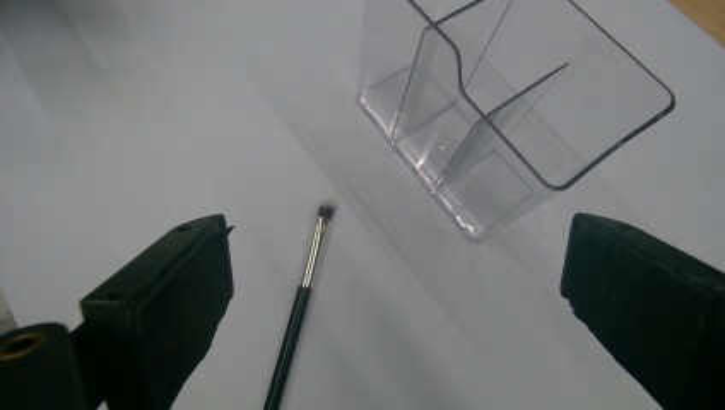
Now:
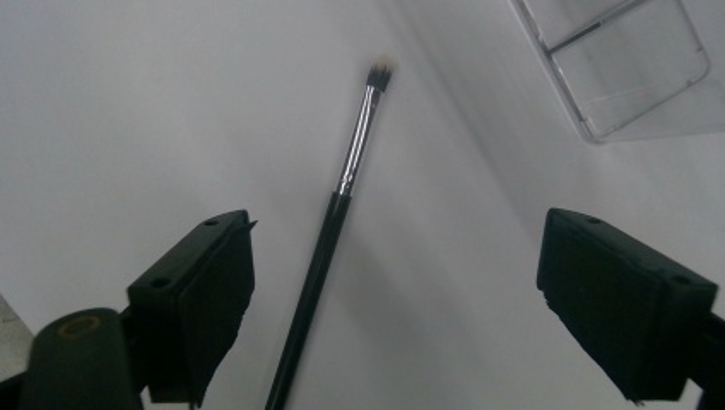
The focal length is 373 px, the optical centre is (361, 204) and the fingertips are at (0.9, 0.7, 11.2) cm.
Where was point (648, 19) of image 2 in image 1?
[489, 168]
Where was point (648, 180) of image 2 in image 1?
[518, 263]
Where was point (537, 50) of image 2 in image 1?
[426, 190]
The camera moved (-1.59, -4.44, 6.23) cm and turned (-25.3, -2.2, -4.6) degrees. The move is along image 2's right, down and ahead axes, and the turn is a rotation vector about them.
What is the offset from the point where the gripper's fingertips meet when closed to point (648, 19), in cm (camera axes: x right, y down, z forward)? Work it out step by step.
Same point in image 1: (489, 168)
Lens distortion: small
With the camera's turn undone = (489, 168) rotated by (25.3, 2.2, 4.6) degrees = (537, -7)
Shift in x = 537 − 648 = -111 px
Pixels from centre = 537 − 361 = 176 px
Depth = (focal length × move right − pixels from centre × move ahead) / shift = (373 × (-1.59) − 176 × 6.23) / (-111) = (-593.07 − 1096.48) / (-111) = -1689.55 / (-111) = 15.2 cm
Right of the camera = (x − centre x) × depth / focal length = (648 − 361) × 15.2 / 373 = 11.7 cm
Down from the camera = (y − centre y) × depth / focal length = (19 − 204) × 15.2 / 373 = -7.5 cm
From the fingertips = (right, down, depth) − fingertips = (11.7, -7.5, 15.2) − (0.9, 0.7, 11.2) = (10.8, -8.2, 4.0) cm
Between the fingers? no
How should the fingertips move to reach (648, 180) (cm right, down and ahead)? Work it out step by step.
Same point in image 1: (518, 263)
Lens distortion: small
With the camera's turn undone = (518, 263) rotated by (25.3, 2.2, 4.6) degrees = (540, 108)
Shift in x = 540 − 648 = -108 px
Pixels from centre = 540 − 361 = 179 px
Depth = (focal length × move right − pixels from centre × move ahead) / shift = (373 × (-1.59) − 179 × 6.23) / (-108) = (-593.07 − 1115.17) / (-108) = -1708.24 / (-108) = 15.8 cm
Right of the camera = (x − centre x) × depth / focal length = (648 − 361) × 15.8 / 373 = 12.2 cm
Down from the camera = (y − centre y) × depth / focal length = (180 − 204) × 15.8 / 373 = -1.0 cm
From the fingertips = (right, down, depth) − fingertips = (12.2, -1.0, 15.8) − (0.9, 0.7, 11.2) = (11.3, -1.7, 4.6) cm
Between the fingers? no
